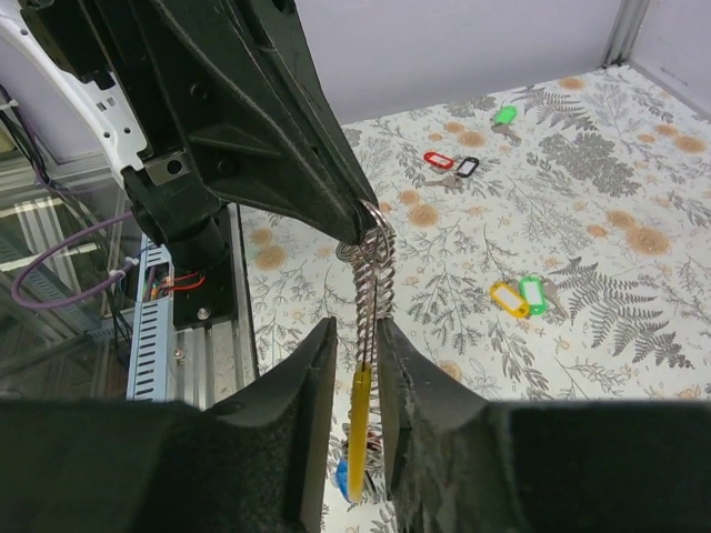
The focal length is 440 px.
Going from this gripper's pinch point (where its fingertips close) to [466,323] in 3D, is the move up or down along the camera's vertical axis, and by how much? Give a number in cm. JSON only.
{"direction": "down", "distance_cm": 3.6}

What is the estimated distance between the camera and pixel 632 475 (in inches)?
1.21

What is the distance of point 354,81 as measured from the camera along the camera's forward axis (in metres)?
0.734

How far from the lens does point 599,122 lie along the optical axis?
659 millimetres

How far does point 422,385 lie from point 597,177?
1.981 feet

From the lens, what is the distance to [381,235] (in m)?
0.141

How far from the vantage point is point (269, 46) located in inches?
5.46

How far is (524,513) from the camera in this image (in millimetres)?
29

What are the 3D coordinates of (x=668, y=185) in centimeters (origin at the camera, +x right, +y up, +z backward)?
(40.3, 11.2, -56.2)

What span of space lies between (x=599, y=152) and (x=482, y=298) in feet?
1.047

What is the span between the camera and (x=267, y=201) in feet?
0.546

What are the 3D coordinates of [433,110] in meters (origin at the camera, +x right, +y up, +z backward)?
(0.123, 0.266, -0.715)

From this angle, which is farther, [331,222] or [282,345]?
[282,345]

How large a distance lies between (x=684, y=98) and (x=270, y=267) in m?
0.703

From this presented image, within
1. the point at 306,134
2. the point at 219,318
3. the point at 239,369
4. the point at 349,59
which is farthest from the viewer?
the point at 349,59

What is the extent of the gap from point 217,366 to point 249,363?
1.34 inches

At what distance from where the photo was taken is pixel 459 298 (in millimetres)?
478

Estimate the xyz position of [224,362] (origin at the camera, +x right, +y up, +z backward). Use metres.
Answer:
(-0.140, -0.095, -0.452)

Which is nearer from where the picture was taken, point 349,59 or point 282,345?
point 282,345

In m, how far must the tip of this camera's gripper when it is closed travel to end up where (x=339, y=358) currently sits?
0.304

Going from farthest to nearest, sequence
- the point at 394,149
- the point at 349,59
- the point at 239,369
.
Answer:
the point at 349,59, the point at 394,149, the point at 239,369

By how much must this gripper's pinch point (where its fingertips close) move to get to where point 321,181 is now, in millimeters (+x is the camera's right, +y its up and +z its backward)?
(-11, 46, 14)

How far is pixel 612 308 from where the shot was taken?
45.4 cm

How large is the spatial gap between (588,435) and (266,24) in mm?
147

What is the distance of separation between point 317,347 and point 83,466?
0.081 m

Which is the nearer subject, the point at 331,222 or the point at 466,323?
the point at 331,222

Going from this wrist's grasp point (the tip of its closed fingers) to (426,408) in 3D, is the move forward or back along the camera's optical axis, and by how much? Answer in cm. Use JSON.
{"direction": "back", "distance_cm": 7.6}
